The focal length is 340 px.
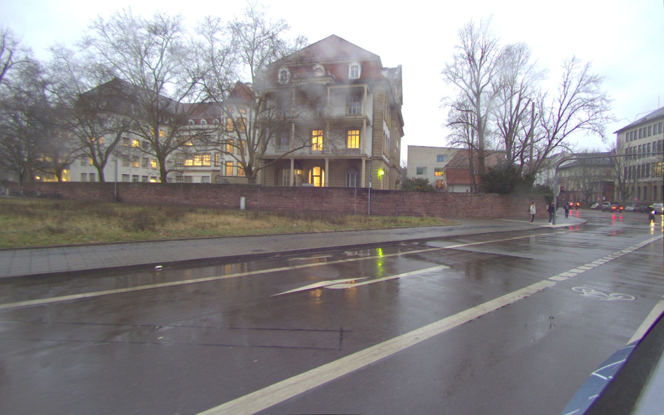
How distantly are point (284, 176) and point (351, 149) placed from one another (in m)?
9.02

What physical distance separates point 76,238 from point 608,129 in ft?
130

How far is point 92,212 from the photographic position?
14896 mm

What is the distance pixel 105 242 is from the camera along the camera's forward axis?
9567mm

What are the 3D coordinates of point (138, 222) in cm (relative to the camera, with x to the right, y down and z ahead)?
(-653, 63, 1182)

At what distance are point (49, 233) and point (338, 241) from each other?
863 centimetres

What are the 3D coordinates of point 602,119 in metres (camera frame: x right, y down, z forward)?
(24.69, -7.25, 30.83)

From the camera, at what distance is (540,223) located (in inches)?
1069

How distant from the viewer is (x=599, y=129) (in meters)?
29.5

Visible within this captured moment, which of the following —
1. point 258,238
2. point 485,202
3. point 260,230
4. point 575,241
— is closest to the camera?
point 258,238

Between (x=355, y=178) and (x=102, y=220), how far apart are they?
32905 millimetres

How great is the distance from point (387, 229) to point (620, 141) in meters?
86.6

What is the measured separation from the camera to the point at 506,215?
32.4m

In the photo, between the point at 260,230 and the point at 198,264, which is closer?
the point at 198,264

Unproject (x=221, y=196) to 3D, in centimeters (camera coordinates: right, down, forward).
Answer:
(-1036, -63, 3361)

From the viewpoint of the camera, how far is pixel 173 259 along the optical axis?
26.4ft

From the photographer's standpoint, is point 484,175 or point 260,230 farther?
point 484,175

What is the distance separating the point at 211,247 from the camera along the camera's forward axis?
9675 millimetres

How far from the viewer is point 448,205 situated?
100ft

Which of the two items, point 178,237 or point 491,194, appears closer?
point 178,237

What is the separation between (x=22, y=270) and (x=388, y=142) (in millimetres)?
48611

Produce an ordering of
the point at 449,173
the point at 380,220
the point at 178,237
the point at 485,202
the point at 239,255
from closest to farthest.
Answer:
the point at 239,255, the point at 178,237, the point at 380,220, the point at 485,202, the point at 449,173

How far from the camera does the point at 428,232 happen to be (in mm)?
15988
